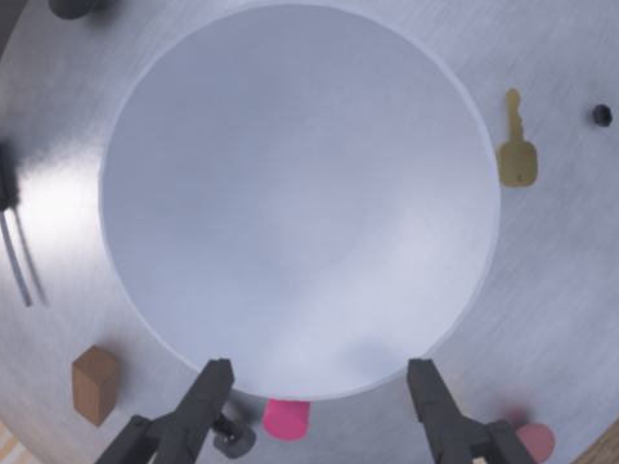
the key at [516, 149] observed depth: 5.2 inches
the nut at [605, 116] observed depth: 4.6 inches
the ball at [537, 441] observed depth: 5.9 inches
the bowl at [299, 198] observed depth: 5.9 inches
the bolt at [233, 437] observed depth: 6.9 inches
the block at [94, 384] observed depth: 6.7 inches
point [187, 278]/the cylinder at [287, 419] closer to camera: the cylinder at [287, 419]
